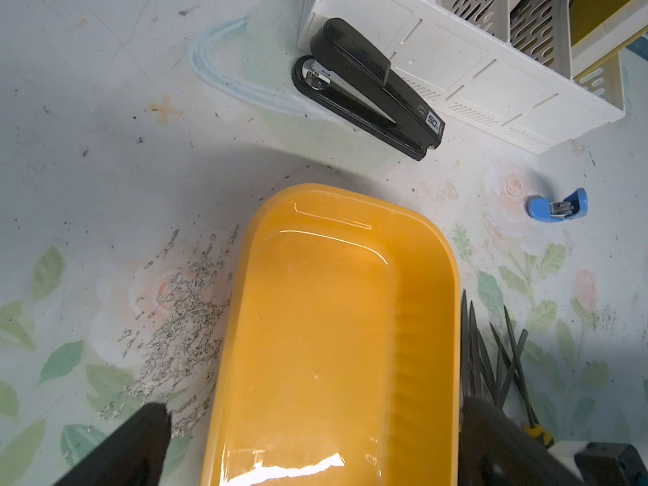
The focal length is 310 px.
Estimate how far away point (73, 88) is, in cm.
22.4
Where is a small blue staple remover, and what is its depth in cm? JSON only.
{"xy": [545, 211], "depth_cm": 36.5}
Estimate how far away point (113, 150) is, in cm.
22.6
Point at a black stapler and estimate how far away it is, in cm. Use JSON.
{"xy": [377, 102], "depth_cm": 27.5}
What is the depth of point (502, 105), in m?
0.325
